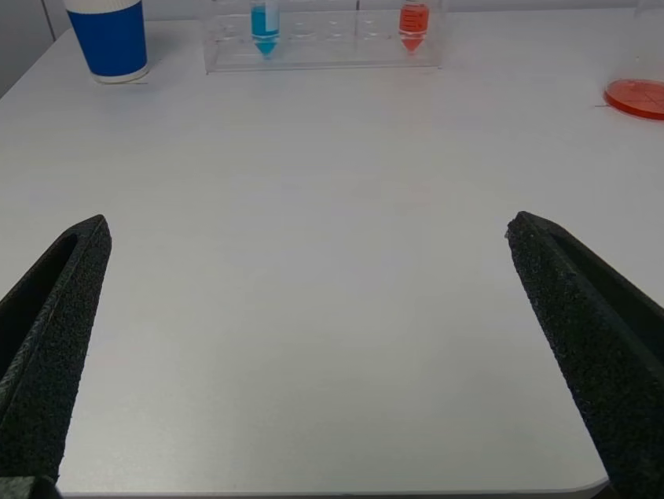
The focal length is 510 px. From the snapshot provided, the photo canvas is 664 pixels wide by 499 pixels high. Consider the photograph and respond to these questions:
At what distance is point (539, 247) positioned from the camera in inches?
4.39

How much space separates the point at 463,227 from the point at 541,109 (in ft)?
0.63

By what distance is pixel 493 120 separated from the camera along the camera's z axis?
1.464ft

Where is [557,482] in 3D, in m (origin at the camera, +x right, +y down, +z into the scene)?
(0.091, 0.095, 0.217)

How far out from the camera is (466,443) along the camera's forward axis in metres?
0.23

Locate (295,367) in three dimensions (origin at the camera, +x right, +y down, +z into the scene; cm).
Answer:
(-1.9, 5.8, 25.1)

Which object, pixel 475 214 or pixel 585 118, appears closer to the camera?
pixel 475 214

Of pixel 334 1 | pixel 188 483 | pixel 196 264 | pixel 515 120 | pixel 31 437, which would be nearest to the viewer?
pixel 31 437

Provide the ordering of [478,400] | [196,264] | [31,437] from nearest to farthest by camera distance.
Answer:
[31,437] → [478,400] → [196,264]

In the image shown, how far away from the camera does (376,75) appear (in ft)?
1.69

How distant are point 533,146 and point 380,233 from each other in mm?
169

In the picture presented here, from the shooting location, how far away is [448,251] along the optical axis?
1.051 feet

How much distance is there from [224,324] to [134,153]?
7.77 inches

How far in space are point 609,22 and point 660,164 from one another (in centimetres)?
32.8

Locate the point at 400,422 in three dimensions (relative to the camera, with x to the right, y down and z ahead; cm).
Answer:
(3.0, 7.8, 23.3)

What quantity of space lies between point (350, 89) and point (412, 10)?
10.0 centimetres

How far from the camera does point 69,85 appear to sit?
48.4 cm

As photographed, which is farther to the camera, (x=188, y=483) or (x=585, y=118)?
(x=585, y=118)

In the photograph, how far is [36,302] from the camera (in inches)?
3.35

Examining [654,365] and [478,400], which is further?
[478,400]

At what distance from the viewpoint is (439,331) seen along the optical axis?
0.897 ft

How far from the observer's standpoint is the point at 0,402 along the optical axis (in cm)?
6.6

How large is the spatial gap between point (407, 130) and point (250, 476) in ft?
1.01
